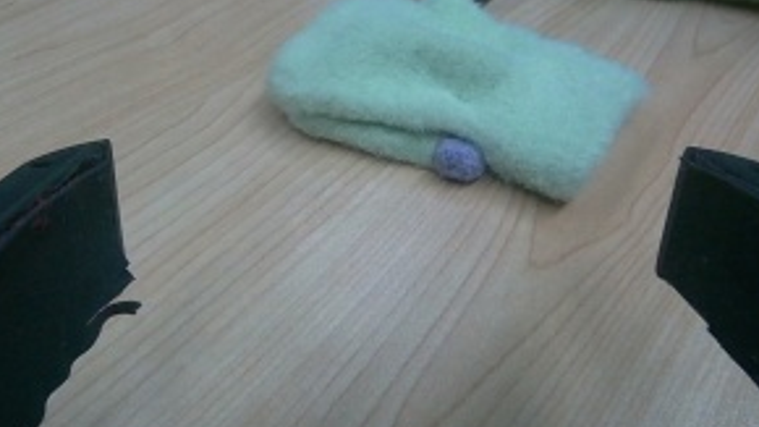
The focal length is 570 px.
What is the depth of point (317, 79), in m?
0.184
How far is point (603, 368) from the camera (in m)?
0.128
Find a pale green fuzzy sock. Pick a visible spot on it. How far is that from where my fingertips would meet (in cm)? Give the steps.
Where the fingertips would meet: pixel (386, 185), depth ≈ 11.4 cm
Pale green fuzzy sock: pixel (404, 74), depth ≈ 18.6 cm
Ahead = object depth - fingertip depth = 18.6 - 11.4 = 7.2 cm
Right of the fingertips ≈ 1.2 cm
Down from the fingertips ≈ -3.1 cm
Straight-line distance = √(ahead² + right² + down²) = √(7.2² + 1.2² + (-3.1)²) = 7.9 cm
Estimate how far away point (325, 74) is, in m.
0.185
